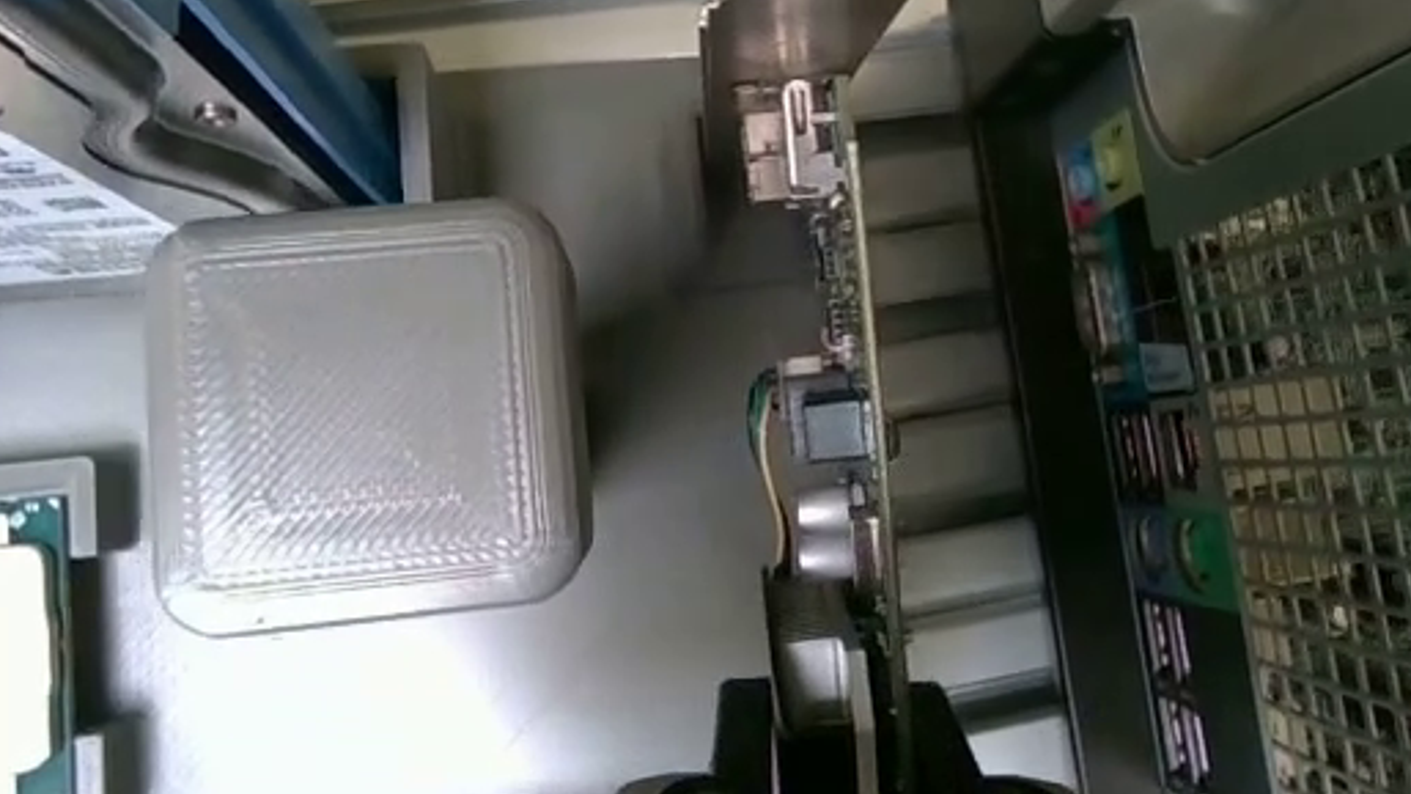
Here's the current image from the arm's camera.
Q: Passing an item from the spot of the coloured ports to the spot of the white ribbed square block near <371, 413>, which image direction does it move: left or right?
A. right B. left
A: B. left
Q: If the white ribbed square block near <371, 413> tows the coloured ports behind it, which way is the pair heading in the image, left or right?
A. right B. left
A: B. left
